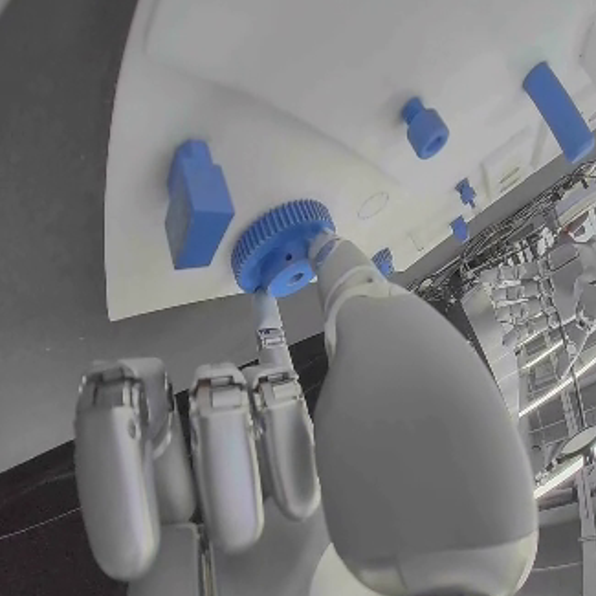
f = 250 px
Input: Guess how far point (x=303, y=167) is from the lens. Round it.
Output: 11 cm.
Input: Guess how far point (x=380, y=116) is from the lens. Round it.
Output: 8 cm.
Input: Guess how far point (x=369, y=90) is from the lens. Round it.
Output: 7 cm.
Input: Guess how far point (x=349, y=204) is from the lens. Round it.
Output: 15 cm.
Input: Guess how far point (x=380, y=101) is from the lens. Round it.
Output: 7 cm.
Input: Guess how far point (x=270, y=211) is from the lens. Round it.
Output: 12 cm.
